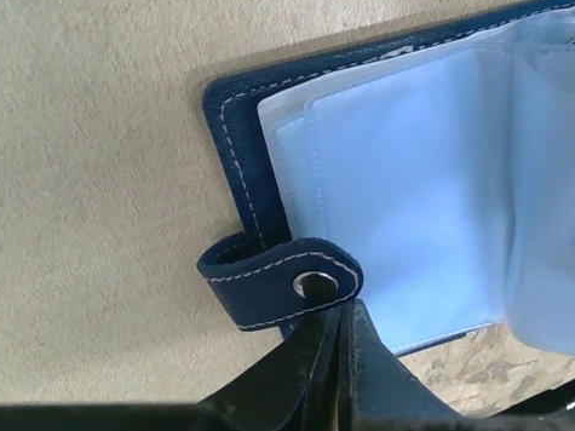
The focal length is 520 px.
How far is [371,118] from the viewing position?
120mm

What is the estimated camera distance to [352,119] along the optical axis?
0.390 ft

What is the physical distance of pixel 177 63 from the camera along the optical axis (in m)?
0.112

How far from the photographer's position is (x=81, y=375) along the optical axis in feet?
0.498

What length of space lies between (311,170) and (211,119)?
0.083 feet

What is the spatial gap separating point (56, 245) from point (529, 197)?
0.378 feet

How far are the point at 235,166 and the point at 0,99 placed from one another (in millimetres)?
46

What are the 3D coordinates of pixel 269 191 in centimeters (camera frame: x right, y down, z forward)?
(-0.4, -0.6, 12.5)

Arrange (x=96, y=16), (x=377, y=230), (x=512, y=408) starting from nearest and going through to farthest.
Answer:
(x=96, y=16)
(x=377, y=230)
(x=512, y=408)

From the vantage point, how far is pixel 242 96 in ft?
0.372

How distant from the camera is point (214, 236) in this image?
0.445ft

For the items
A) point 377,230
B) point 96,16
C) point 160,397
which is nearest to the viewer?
point 96,16

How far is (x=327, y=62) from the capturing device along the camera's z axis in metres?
0.114

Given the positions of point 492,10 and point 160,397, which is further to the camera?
point 160,397

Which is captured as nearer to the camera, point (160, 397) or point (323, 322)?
point (323, 322)

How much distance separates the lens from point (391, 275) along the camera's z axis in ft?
0.470

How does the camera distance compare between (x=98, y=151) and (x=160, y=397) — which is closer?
(x=98, y=151)

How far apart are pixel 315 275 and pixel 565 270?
65 millimetres

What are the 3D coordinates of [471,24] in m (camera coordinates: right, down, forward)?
(0.042, -0.044, 0.114)

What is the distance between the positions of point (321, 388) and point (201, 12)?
0.076 m

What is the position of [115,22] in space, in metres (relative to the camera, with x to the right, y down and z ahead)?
(-0.032, -0.037, 0.106)

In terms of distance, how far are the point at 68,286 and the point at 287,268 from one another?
5.5cm

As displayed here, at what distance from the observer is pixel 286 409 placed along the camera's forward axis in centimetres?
7.3
